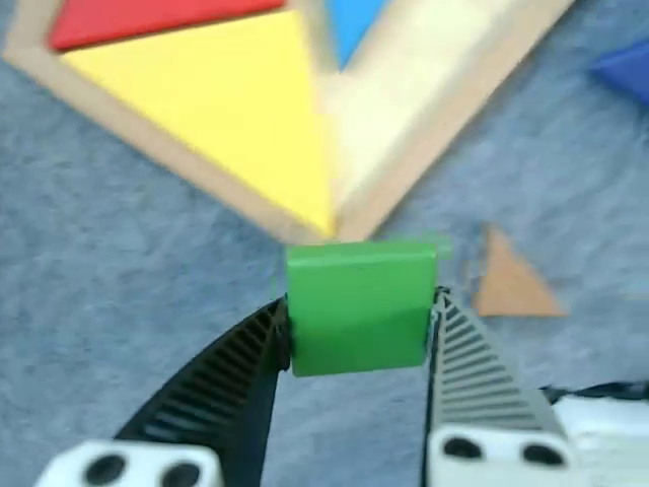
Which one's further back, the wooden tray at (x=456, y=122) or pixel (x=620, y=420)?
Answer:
Farther: pixel (x=620, y=420)
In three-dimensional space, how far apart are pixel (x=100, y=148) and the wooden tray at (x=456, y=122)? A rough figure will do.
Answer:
approx 11 centimetres
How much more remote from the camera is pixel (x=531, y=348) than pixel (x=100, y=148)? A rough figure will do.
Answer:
Pixel (x=531, y=348) sits 3 centimetres further back.
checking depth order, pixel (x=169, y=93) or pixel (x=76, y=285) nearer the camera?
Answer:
Pixel (x=169, y=93) is nearer.
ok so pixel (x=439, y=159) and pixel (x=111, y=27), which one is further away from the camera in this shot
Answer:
It would be pixel (x=439, y=159).
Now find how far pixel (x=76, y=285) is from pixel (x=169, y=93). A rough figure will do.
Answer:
They're about 8 centimetres apart.
